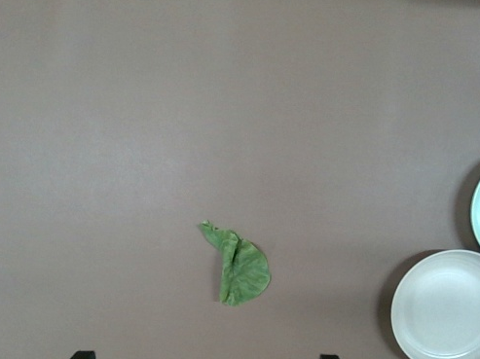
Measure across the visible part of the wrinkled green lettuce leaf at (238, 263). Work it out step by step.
Real span ≈ 11.9 cm
Edges: (229, 229), (248, 300)
Span in the image = √((248 - 229)² + (300 - 229)²) = 73 px
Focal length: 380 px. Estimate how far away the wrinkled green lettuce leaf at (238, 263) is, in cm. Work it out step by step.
Depth = focal length × real span / span in the image = 380 × 11.9 / 73 = 61.9 cm
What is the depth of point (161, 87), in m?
0.598
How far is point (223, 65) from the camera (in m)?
0.593
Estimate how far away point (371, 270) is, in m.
0.608
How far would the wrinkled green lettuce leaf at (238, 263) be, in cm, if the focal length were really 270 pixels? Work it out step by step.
Depth = focal length × real span / span in the image = 270 × 11.9 / 73 = 44.0 cm
